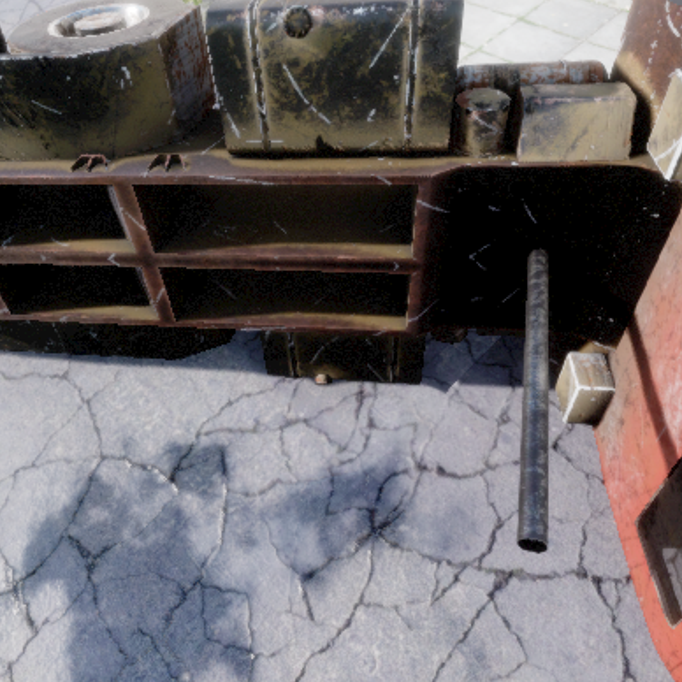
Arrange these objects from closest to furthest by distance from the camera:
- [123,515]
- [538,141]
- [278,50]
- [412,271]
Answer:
[278,50], [538,141], [412,271], [123,515]

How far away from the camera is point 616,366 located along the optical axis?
4198mm

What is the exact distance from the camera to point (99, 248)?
156 inches

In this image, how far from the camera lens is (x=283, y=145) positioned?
11.2 feet

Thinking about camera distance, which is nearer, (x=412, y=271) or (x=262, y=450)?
(x=412, y=271)

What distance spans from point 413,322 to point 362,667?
2.36 m

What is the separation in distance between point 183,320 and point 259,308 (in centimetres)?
62

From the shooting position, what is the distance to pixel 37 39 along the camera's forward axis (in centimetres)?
344

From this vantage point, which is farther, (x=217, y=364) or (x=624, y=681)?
(x=217, y=364)

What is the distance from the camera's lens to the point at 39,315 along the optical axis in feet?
14.8

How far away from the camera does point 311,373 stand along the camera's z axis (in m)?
5.09

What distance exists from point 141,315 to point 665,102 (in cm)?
375

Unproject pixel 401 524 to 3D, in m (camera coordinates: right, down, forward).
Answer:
(0.43, 1.37, 4.47)

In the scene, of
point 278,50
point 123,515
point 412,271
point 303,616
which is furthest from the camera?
point 123,515

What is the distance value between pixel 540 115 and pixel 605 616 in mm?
3312

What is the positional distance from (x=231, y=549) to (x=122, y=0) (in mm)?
4277

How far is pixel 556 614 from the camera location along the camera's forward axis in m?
4.16

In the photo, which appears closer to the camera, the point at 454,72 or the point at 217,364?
the point at 454,72

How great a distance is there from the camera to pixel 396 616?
415cm

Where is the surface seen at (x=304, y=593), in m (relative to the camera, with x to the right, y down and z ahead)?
(-0.29, 1.81, 4.23)

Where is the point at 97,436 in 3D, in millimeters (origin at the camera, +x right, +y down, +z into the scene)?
(-2191, 841, 4898)

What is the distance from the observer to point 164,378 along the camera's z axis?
17.0 ft

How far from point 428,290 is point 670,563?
254cm
